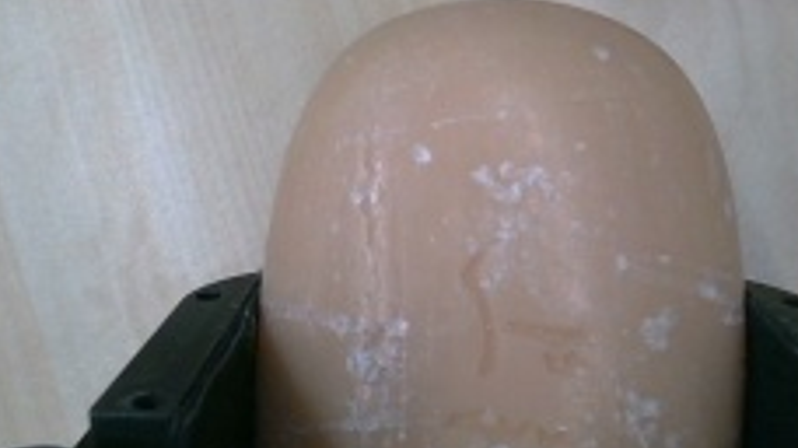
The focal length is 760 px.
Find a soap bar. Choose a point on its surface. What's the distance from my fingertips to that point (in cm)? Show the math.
Where the fingertips would meet: at (475, 313), depth ≈ 11.2 cm
Soap bar: at (502, 337), depth ≈ 7.1 cm
Forward = object depth − fingertip depth = 7.1 − 11.2 = -4.1 cm
Right of the fingertips ≈ -0.1 cm
Down from the fingertips ≈ 0.0 cm
Straight-line distance = √(forward² + right² + down²) = √((-4.1)² + (-0.1)² + 0.0²) = 4.1 cm
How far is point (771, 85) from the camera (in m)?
0.148
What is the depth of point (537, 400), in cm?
7.1
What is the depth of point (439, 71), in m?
0.077
